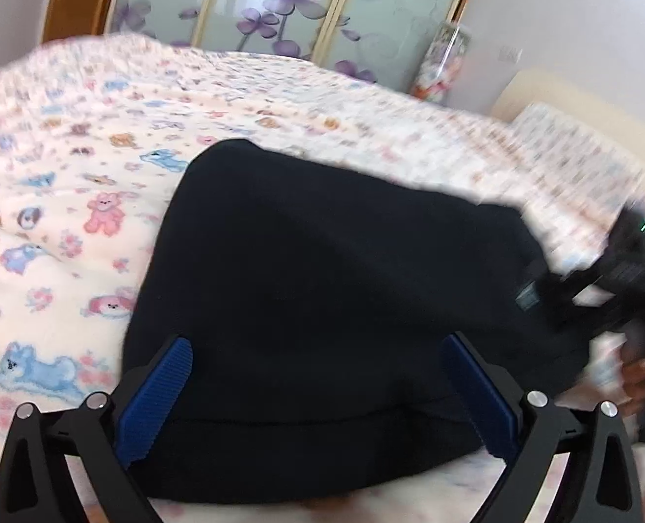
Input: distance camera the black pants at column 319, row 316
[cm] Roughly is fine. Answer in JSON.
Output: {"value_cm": 13}
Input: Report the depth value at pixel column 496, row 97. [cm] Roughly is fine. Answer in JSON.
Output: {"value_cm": 139}
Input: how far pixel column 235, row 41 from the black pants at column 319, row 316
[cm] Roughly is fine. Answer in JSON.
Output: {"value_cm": 213}
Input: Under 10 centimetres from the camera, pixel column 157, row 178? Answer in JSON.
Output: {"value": false}
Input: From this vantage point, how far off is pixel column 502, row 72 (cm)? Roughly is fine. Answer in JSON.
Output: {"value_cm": 132}
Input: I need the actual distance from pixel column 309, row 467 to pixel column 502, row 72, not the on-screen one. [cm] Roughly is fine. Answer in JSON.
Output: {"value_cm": 205}
